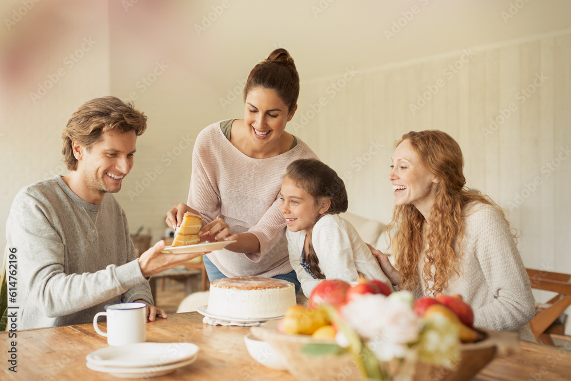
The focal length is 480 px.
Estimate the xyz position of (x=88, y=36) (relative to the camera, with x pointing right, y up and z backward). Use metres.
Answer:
(-2.58, 2.01, -6.33)

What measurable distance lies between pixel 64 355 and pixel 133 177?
7541 mm

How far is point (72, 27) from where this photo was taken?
6.16m

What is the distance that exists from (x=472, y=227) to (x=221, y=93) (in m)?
7.77

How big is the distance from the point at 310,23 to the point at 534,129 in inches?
108

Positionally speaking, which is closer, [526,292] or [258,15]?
[526,292]

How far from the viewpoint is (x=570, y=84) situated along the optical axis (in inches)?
201

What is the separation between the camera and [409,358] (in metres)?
0.71

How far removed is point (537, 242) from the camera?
5.48 metres

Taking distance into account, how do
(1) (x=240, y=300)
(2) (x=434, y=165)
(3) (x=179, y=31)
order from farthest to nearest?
(3) (x=179, y=31) → (2) (x=434, y=165) → (1) (x=240, y=300)

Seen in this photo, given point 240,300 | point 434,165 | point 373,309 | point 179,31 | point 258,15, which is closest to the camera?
point 373,309

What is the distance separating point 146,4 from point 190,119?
3563 millimetres

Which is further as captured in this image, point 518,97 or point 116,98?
point 518,97

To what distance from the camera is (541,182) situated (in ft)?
17.6

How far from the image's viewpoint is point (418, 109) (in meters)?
6.44

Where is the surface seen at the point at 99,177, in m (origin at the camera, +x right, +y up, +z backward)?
(-0.74, 0.05, -1.93)

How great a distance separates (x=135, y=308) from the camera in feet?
4.47

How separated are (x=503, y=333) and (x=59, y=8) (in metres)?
6.51

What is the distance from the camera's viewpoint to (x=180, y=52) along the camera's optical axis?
6.99 m

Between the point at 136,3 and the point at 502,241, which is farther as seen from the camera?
the point at 136,3

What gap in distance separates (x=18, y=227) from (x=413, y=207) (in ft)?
5.06

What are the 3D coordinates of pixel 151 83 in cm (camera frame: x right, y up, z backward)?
(-228, 183, -823)

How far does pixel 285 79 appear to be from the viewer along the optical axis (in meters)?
2.16
